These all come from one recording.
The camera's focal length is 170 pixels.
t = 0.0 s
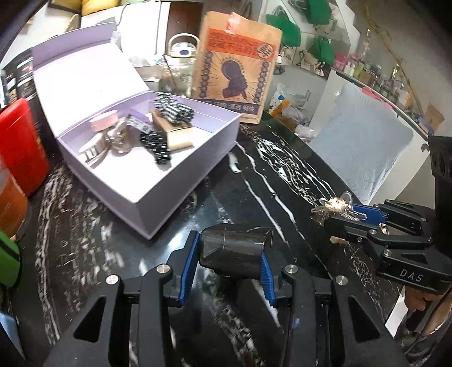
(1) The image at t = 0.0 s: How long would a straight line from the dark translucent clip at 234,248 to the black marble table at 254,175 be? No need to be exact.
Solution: 7 inches
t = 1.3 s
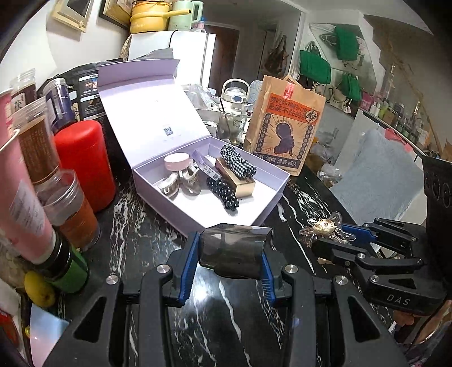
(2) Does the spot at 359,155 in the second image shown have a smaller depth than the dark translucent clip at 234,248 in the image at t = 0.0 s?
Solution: No
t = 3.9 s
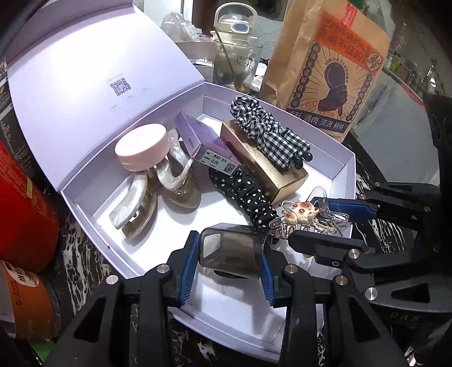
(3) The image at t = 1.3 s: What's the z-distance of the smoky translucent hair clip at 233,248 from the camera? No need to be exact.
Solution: 4 inches
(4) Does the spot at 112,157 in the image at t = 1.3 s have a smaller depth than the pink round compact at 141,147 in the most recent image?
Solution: No
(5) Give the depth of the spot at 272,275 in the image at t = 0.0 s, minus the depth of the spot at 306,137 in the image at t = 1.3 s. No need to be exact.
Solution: -12 inches
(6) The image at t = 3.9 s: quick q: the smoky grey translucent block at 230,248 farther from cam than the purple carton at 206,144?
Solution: No
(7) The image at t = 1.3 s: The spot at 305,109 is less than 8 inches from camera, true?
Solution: No
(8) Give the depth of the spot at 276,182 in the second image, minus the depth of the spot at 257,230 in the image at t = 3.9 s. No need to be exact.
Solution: 10 inches
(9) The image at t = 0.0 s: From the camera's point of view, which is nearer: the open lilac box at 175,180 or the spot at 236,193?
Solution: The open lilac box at 175,180
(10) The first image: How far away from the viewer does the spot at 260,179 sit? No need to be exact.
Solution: 10 inches
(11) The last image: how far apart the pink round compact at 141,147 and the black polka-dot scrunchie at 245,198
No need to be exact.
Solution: 4 inches
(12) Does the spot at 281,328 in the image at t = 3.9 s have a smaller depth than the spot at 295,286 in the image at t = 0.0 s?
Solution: No
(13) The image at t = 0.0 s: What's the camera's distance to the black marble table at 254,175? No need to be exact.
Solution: 10 inches
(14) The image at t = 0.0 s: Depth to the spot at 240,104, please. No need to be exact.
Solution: 13 inches
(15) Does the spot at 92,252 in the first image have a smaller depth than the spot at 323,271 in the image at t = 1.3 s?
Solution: Yes
